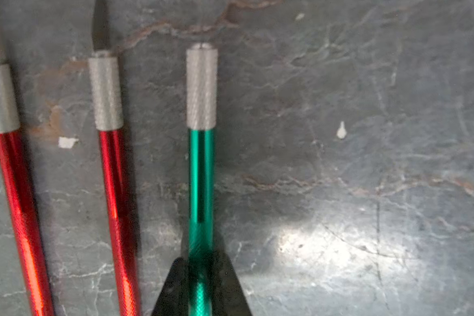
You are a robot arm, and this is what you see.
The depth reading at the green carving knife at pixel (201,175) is 81 mm.
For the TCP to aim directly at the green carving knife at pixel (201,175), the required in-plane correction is 0 mm to the right and 38 mm up.
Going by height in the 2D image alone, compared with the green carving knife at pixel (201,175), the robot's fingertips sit lower.
